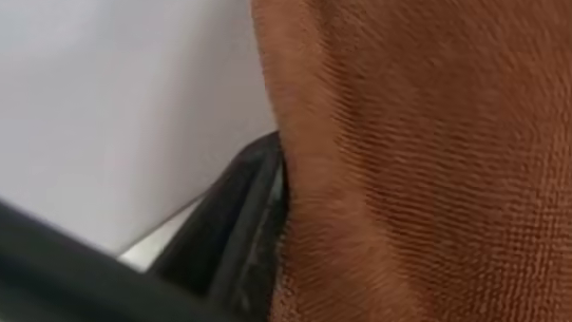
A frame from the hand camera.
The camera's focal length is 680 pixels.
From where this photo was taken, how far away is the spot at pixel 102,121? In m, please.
0.240 meters
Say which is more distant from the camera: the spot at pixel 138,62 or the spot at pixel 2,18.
the spot at pixel 138,62
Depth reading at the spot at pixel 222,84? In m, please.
0.257 meters
